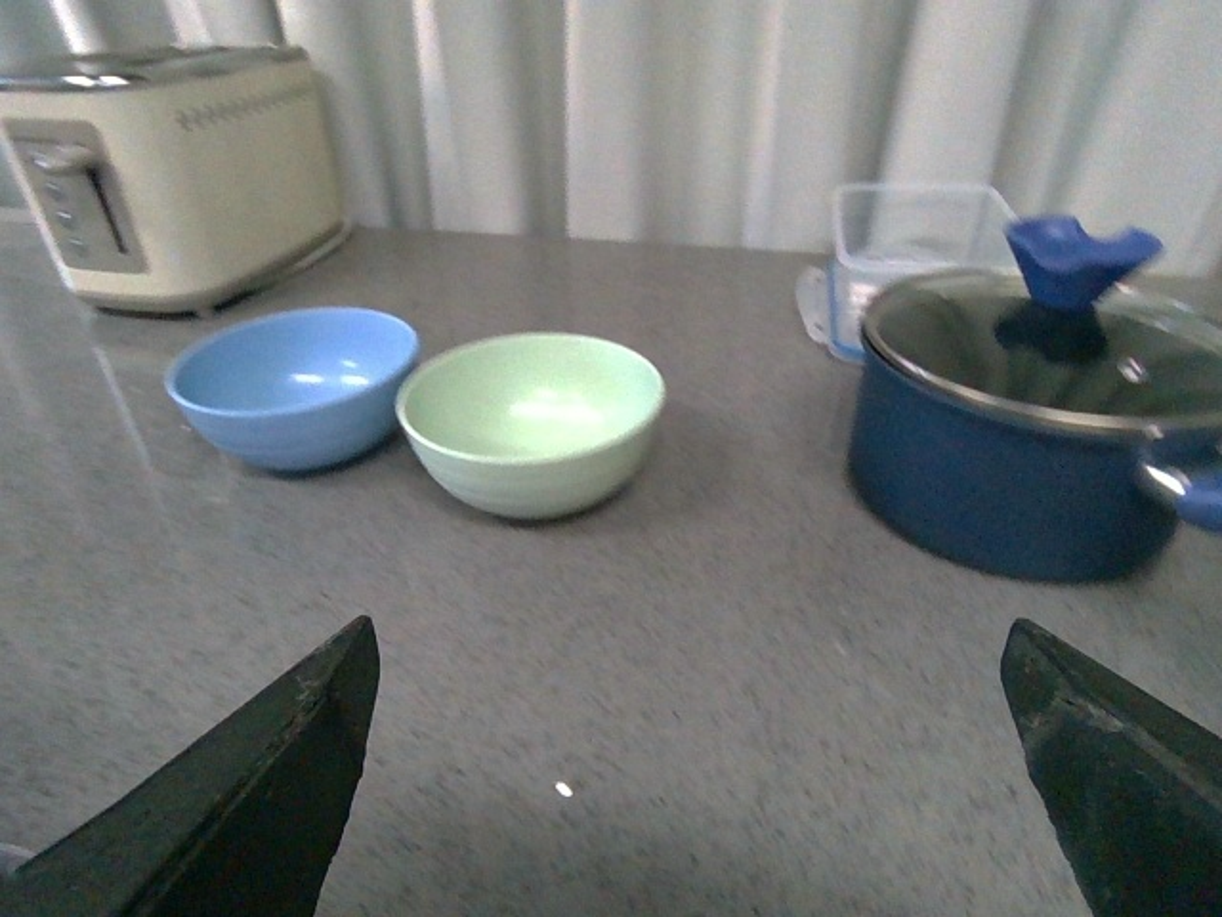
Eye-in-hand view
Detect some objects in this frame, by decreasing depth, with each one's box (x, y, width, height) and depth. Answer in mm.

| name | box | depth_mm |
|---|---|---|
| clear plastic container | [827, 183, 191, 178] | 703 |
| beige toaster | [0, 46, 348, 267] | 545 |
| blue bowl | [164, 306, 254, 166] | 478 |
| green bowl | [395, 332, 269, 188] | 437 |

